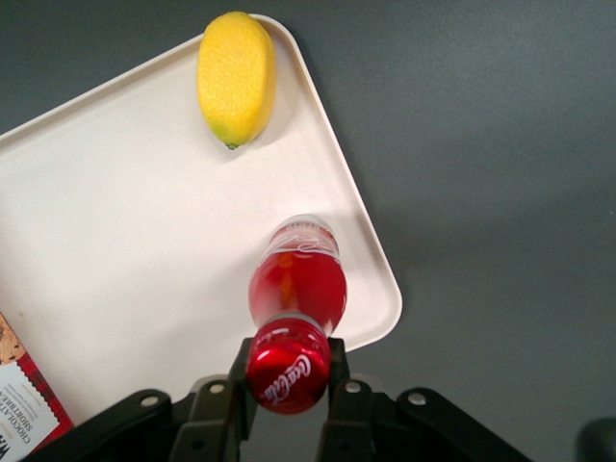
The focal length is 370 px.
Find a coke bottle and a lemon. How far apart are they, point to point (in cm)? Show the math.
Coke bottle: at (296, 289), depth: about 15.5 cm
Lemon: at (236, 78), depth: about 22.5 cm
Gap across the image: about 12.4 cm
Depth gap = 22.5 - 15.5 = 7.0 cm
Distance = sqrt(gap across the image^2 + depth gap^2) = sqrt(12.4^2 + 7.0^2) = 14.2 cm
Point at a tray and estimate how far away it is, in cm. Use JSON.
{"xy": [144, 249], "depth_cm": 29.6}
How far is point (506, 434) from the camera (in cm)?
32.4
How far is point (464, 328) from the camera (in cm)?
30.6
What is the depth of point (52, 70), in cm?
27.2
